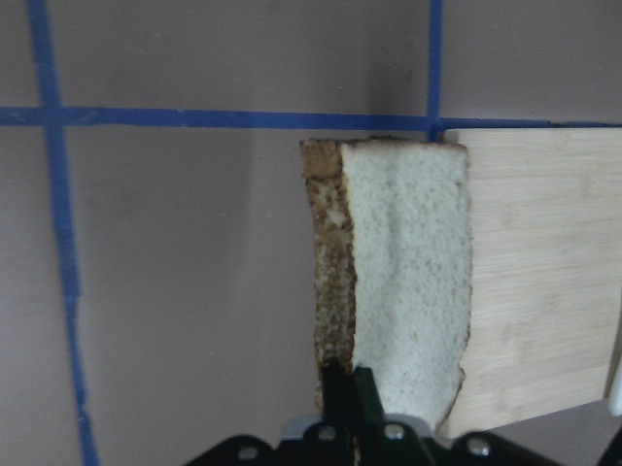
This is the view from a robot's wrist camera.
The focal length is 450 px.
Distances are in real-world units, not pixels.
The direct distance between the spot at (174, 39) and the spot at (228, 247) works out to 4.9 in.
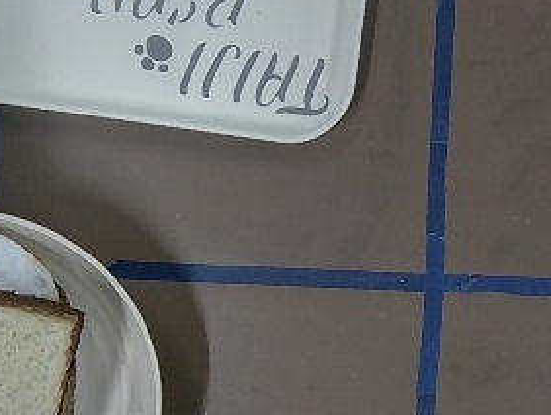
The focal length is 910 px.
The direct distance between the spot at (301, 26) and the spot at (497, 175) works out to 5.2 in.
